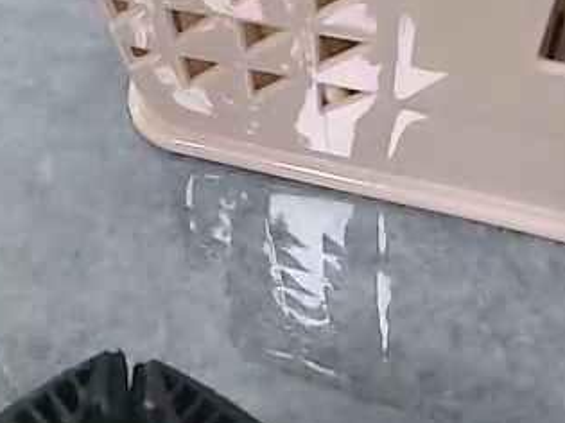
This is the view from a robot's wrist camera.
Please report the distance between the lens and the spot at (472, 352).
18.1 cm
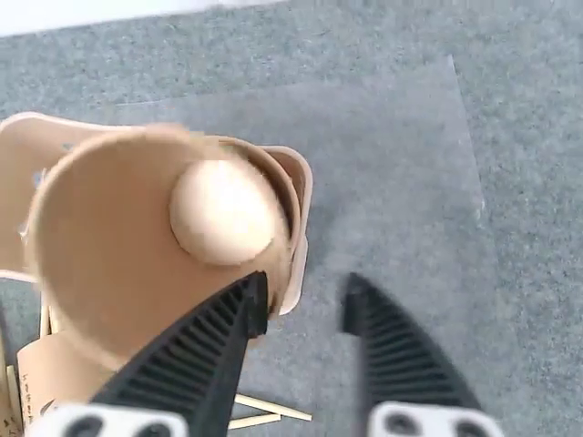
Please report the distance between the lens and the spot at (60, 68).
38.8 cm
